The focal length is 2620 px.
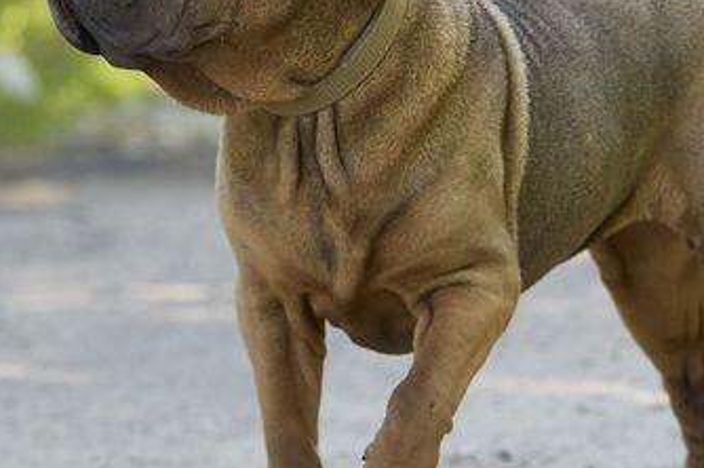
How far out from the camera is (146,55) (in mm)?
5423

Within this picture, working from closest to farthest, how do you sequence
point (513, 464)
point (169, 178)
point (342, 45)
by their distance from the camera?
point (342, 45) → point (513, 464) → point (169, 178)

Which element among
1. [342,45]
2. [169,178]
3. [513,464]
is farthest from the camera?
[169,178]

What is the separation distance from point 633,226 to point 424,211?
1191mm

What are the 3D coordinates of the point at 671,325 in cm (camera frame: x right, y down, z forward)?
(83, 24, 682)

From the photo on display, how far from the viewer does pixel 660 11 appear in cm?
648

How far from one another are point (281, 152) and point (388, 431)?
65 centimetres

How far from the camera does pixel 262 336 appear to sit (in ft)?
19.5

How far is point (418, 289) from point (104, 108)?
913cm

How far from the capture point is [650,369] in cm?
914

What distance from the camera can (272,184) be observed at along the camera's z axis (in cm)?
575

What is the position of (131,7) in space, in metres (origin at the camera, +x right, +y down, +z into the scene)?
(-0.45, -0.46, 5.31)

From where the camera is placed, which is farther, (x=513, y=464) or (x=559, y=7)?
(x=513, y=464)

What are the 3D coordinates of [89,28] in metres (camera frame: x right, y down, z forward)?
(-0.54, -0.42, 5.32)

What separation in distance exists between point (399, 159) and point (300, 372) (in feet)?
1.95

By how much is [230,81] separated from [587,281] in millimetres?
5361

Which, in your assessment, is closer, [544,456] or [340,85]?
[340,85]

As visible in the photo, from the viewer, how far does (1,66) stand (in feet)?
49.5

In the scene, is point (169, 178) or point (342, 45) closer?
point (342, 45)

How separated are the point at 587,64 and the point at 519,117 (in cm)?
36

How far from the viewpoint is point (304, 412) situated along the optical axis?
602 cm

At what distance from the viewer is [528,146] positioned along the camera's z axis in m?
6.02

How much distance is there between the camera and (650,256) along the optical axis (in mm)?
6766
